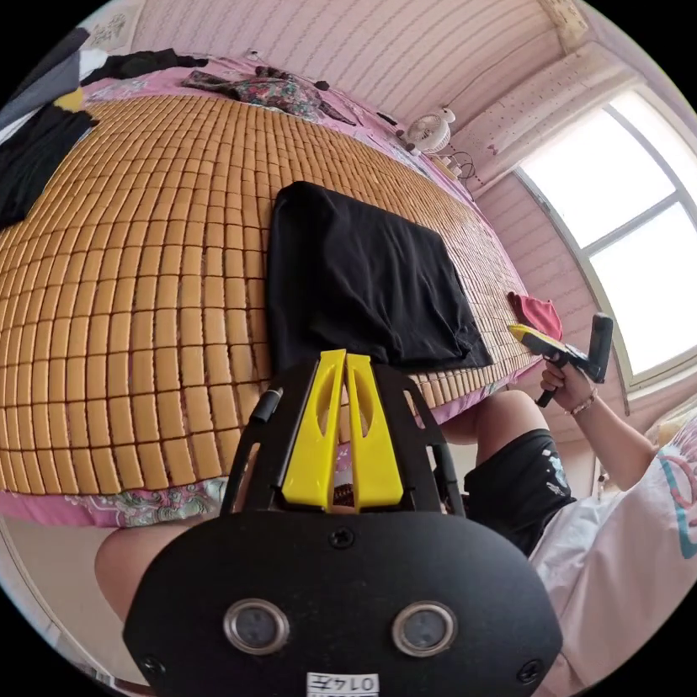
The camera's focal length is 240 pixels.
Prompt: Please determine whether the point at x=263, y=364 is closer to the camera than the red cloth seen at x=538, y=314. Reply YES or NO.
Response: YES

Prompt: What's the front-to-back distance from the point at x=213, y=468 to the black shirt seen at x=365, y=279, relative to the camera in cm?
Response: 18.9 centimeters

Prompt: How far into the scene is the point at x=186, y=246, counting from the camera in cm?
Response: 23.5 centimeters

